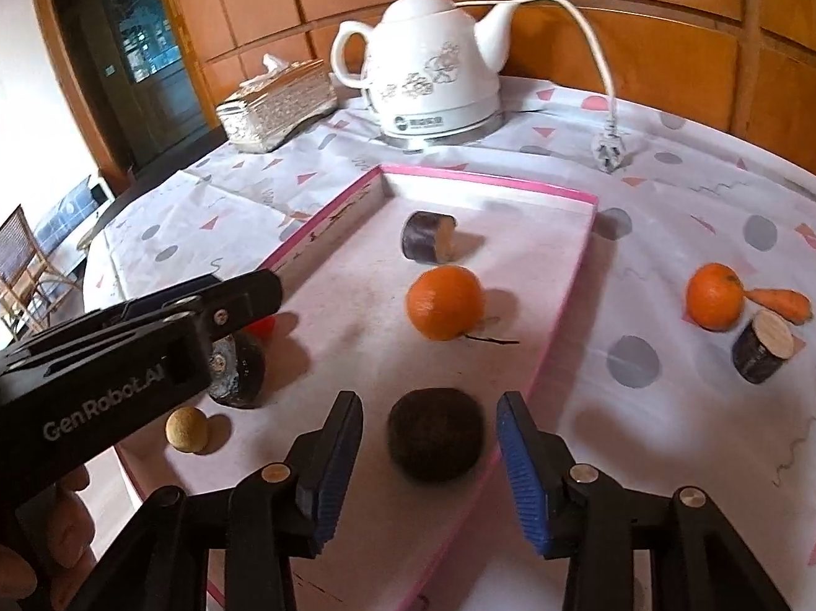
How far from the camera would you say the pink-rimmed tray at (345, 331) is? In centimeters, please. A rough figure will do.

23

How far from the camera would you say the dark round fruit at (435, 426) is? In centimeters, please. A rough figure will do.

15

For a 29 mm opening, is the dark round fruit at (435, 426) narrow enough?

no

